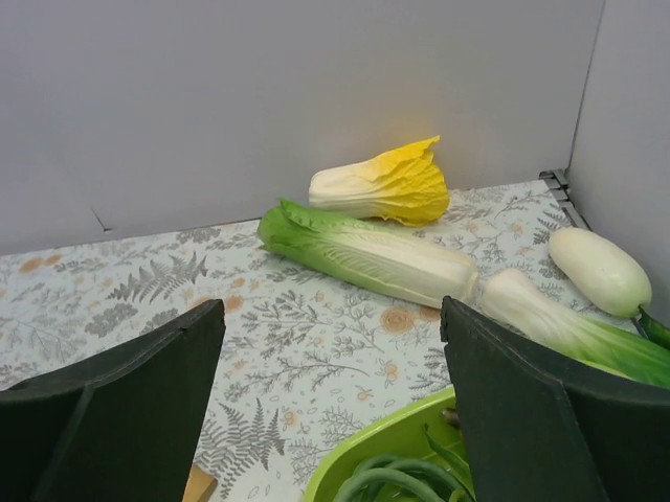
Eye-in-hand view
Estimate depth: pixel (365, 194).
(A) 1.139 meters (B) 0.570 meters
(B)
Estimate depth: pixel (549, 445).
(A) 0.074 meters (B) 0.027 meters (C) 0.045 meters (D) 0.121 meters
(A)
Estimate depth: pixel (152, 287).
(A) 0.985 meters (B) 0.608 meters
(B)
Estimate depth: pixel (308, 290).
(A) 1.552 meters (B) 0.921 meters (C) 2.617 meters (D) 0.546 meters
(D)
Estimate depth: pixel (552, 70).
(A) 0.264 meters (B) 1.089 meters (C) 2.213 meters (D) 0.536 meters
(D)
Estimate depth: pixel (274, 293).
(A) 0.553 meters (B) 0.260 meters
(A)
